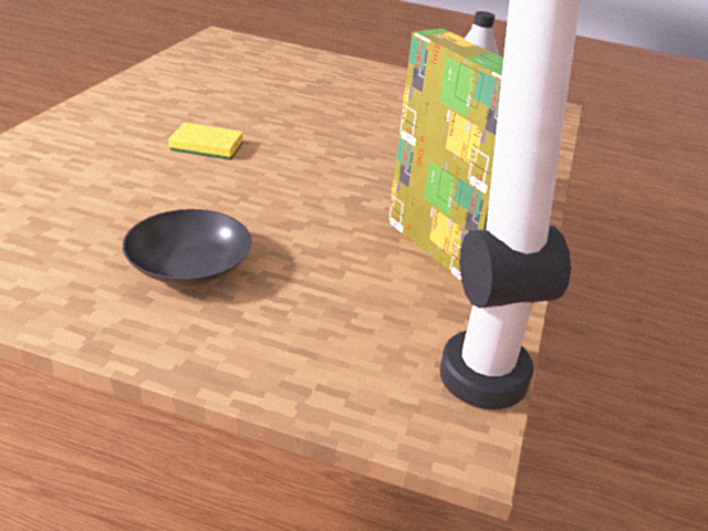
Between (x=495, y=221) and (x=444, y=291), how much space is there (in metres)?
0.282

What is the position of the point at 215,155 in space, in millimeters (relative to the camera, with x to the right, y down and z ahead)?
(-244, -194, 1223)

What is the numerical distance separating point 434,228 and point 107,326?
0.464 meters

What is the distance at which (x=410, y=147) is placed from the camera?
0.997 meters

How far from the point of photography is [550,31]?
0.606 m

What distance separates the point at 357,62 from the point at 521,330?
1.115 m

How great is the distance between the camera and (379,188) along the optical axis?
1187mm

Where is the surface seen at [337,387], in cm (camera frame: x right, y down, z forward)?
(-1.8, 14.2, 79.8)

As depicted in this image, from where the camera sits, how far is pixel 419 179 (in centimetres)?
100.1

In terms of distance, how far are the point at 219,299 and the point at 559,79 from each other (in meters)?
0.514

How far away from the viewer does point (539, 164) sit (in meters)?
0.653

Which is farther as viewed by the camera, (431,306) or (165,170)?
(165,170)

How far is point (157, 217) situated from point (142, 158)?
0.840 ft

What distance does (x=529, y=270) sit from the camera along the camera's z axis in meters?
0.688

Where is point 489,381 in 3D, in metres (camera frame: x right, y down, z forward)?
(0.155, 0.133, 0.775)

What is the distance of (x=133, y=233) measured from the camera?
3.135 feet

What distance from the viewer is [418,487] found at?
2.354 ft

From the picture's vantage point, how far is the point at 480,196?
0.901 m

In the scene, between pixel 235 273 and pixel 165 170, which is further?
pixel 165 170

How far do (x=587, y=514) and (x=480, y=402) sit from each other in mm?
1076
